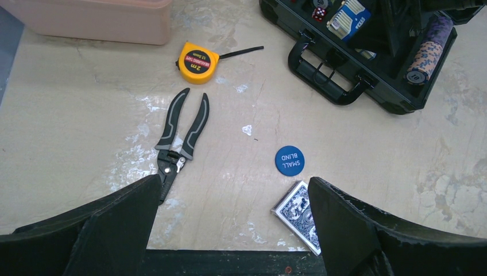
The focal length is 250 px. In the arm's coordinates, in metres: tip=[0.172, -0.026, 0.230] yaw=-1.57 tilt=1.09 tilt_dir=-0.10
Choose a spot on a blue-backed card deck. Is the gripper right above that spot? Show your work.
Blue-backed card deck: pixel (291, 209)
Where the gripper would land: (210, 191)
Gap right in the image ≈ 0.118 m
Gap up in the image ≈ -0.026 m
Image right, in the arm's axes = (cos(yaw), sin(yaw)) = (cos(-1.57), sin(-1.57)) = (0.001, -1.000)
Image up, in the arm's axes = (-sin(yaw), cos(yaw)) = (1.000, 0.001)
Move = gap right × image right + gap up × image up = 0.118 × (0.001, -1.000) + (-0.026) × (1.000, 0.001) = (-0.026, -0.118) m
Target = tip + move = (0.172, -0.026) + (-0.026, -0.118) = (0.146, -0.144) m
Length of the move = √((-0.026)² + (-0.118)²) = 0.121 m
Lined up (within 0.02 m)? 0.121 ≥ 0.02, so no
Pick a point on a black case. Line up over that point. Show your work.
Black case: pixel (376, 75)
Where the gripper would land: (210, 191)
Gap right in the image ≈ 0.258 m
Gap up in the image ≈ 0.186 m
Image right, in the arm's axes = (cos(yaw), sin(yaw)) = (cos(-1.57), sin(-1.57)) = (0.001, -1.000)
Image up, in the arm's axes = (-sin(yaw), cos(yaw)) = (1.000, 0.001)
Move = gap right × image right + gap up × image up = 0.258 × (0.001, -1.000) + 0.186 × (1.000, 0.001) = (0.186, -0.258) m
Target = tip + move = (0.172, -0.026) + (0.186, -0.258) = (0.358, -0.284) m
Length of the move = √(0.186² + (-0.258)²) = 0.318 m
Lined up before the move (within 0.02 m)? 0.318 ≥ 0.02, so no
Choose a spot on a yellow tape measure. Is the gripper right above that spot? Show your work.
Yellow tape measure: pixel (197, 62)
Where the gripper would land: (210, 191)
Gap right in the image ≈ -0.030 m
Gap up in the image ≈ 0.191 m
Image right, in the arm's axes = (cos(yaw), sin(yaw)) = (cos(-1.57), sin(-1.57)) = (0.001, -1.000)
Image up, in the arm's axes = (-sin(yaw), cos(yaw)) = (1.000, 0.001)
Move = gap right × image right + gap up × image up = -0.030 × (0.001, -1.000) + 0.191 × (1.000, 0.001) = (0.191, 0.030) m
Target = tip + move = (0.172, -0.026) + (0.191, 0.030) = (0.363, 0.004) m
Length of the move = √(0.191² + 0.030²) = 0.193 m
Lined up (within 0.02 m)? 0.193 ≥ 0.02, so no
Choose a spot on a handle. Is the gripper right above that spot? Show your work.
Handle: pixel (203, 112)
Where the gripper would land: (210, 191)
Gap right in the image ≈ -0.016 m
Gap up in the image ≈ 0.116 m
Image right, in the arm's axes = (cos(yaw), sin(yaw)) = (cos(-1.57), sin(-1.57)) = (0.001, -1.000)
Image up, in the arm's axes = (-sin(yaw), cos(yaw)) = (1.000, 0.001)
Move = gap right × image right + gap up × image up = -0.016 × (0.001, -1.000) + 0.116 × (1.000, 0.001) = (0.116, 0.016) m
Target = tip + move = (0.172, -0.026) + (0.116, 0.016) = (0.288, -0.010) m
Length of the move = √(0.116² + 0.016²) = 0.117 m
Lined up (within 0.02 m)? 0.117 ≥ 0.02, so no
